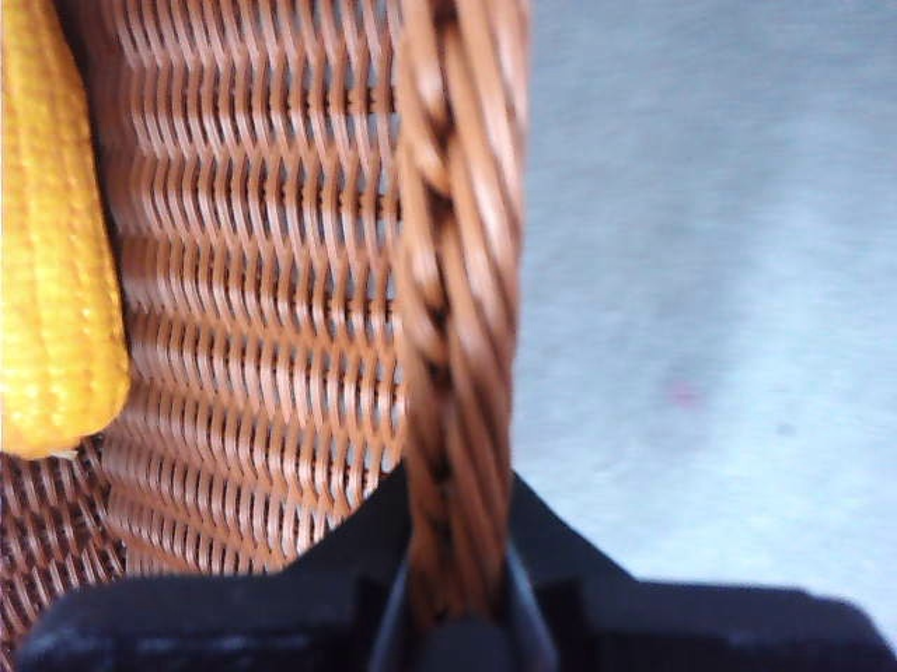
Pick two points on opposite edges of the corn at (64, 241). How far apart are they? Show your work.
Real size ~ 12.9 cm
Edge pixels: (64, 41), (64, 455)
Size in the image = 455 - 41 = 414 px
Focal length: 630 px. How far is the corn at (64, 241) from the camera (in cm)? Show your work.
Depth = focal length * real size / size in the image = 630 * 12.9 / 414 = 19.6 cm
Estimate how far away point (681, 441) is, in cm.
24.4
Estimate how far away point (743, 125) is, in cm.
21.2
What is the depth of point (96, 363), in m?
0.20
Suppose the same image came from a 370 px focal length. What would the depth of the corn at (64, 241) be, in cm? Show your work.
Depth = focal length * real size / size in the image = 370 * 12.9 / 414 = 11.5 cm
